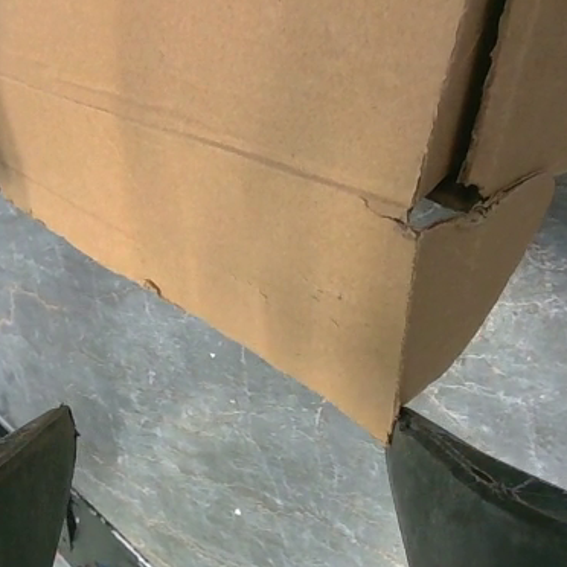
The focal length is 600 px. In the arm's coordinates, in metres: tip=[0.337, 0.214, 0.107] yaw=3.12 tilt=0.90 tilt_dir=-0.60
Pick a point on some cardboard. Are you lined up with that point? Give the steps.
Cardboard: at (240, 147)
Going straight down, the gripper lands at: (426, 323)
Gap right in the image ≈ -0.008 m
Gap up in the image ≈ 0.065 m
Image right, in the arm's axes = (cos(yaw), sin(yaw)) = (cos(3.12), sin(3.12)) = (-1.000, 0.022)
Image up, in the arm's axes = (-sin(yaw), cos(yaw)) = (-0.022, -1.000)
Move = gap right × image right + gap up × image up = -0.008 × (-1.000, 0.022) + 0.065 × (-0.022, -1.000) = (0.007, -0.065) m
Goal = tip + move = (0.337, 0.214) + (0.007, -0.065) = (0.344, 0.149) m
Length of the move = √(0.007² + (-0.065)²) = 0.065 m
Lined up (within 0.02 m)? 0.065 ≥ 0.02, so no
